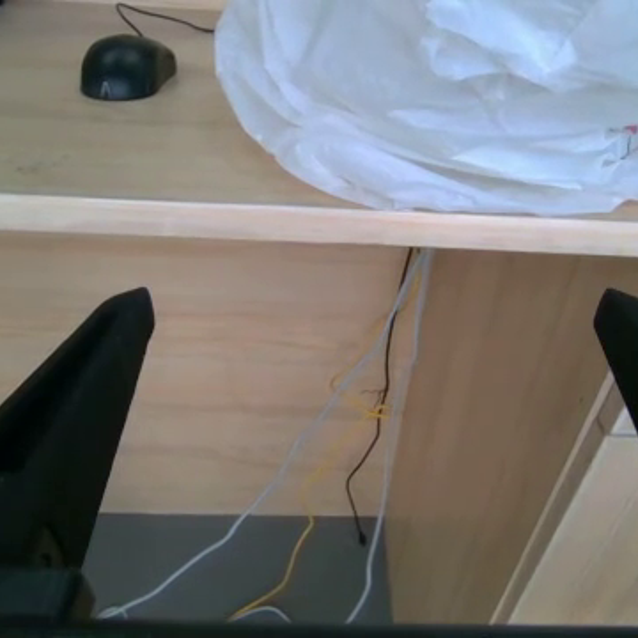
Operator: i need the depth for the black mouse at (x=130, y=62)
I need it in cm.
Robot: About 37.5 cm.
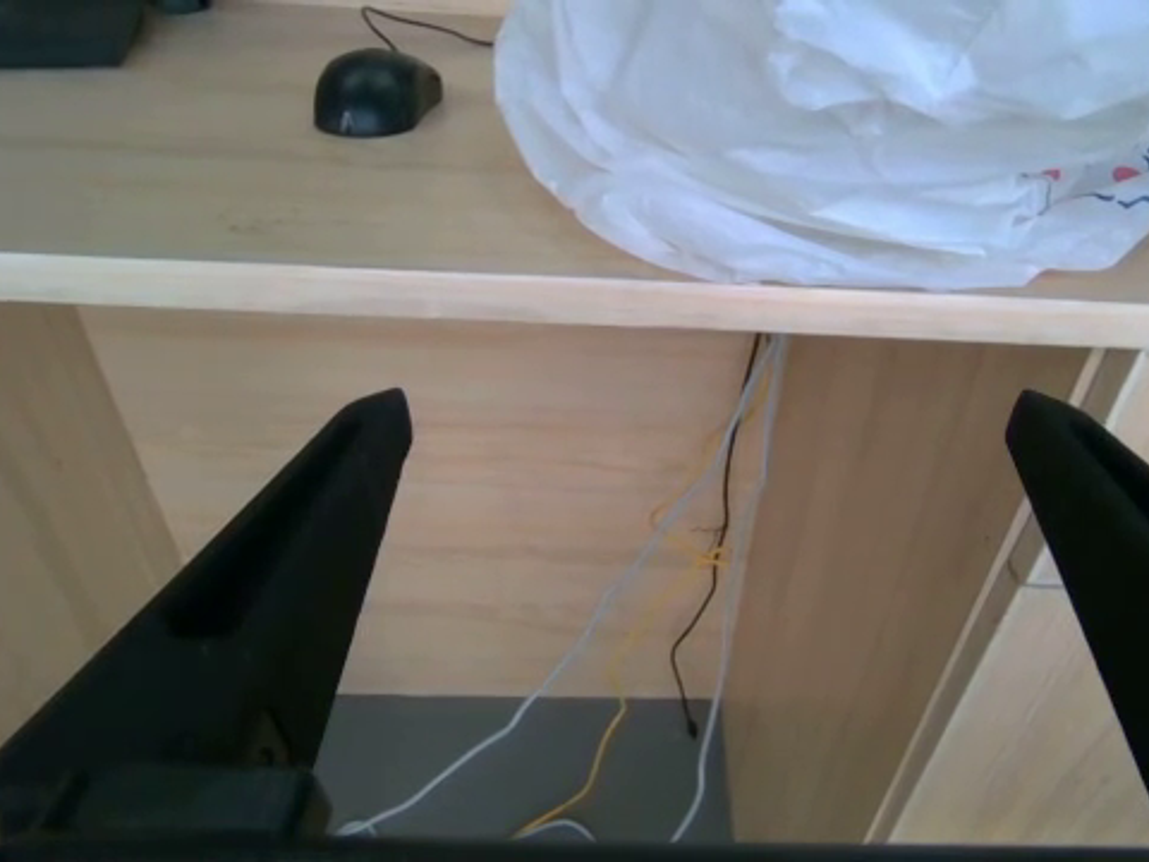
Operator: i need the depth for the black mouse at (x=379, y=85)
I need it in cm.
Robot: About 37.9 cm.
